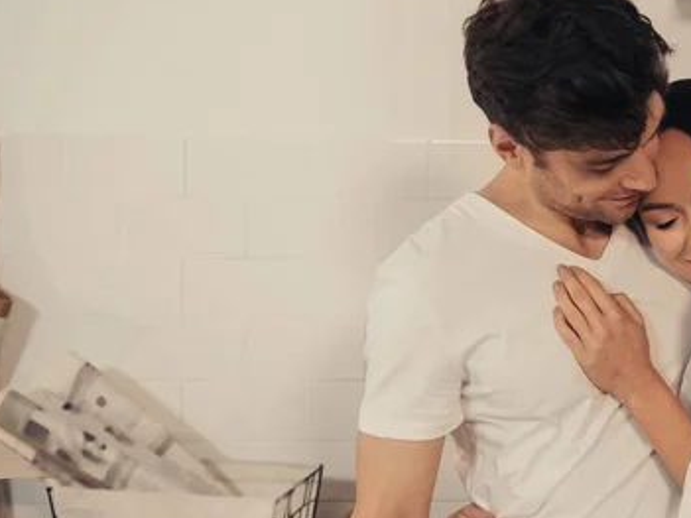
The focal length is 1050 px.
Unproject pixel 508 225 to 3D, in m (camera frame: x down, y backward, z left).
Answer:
(-0.03, -1.06, -0.17)

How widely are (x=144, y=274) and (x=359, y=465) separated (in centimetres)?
57

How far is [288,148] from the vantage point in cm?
148

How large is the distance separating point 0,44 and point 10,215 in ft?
0.79

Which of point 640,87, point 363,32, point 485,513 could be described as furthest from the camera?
point 363,32

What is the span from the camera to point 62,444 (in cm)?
133

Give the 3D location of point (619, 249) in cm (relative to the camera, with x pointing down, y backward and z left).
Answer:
(-1, -109, -29)

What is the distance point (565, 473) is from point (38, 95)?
0.92 m

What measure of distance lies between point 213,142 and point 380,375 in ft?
1.92

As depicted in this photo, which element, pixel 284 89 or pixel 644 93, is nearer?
pixel 644 93

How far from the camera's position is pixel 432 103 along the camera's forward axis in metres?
1.47

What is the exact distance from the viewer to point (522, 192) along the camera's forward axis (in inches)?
43.1

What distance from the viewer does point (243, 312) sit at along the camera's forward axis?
150cm

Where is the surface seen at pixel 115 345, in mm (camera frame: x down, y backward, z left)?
(122, -1514, 324)

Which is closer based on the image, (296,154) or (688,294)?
(688,294)

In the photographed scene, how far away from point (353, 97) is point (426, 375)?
1.91 feet

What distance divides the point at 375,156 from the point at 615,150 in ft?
1.91

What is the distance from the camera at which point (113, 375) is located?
151 centimetres

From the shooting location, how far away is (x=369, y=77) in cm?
148

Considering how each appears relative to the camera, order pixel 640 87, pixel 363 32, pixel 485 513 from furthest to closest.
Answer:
pixel 363 32 > pixel 485 513 > pixel 640 87

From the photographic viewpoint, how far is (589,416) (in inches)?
40.5

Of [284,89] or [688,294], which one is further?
[284,89]

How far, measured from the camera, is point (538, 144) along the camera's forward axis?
3.11 ft
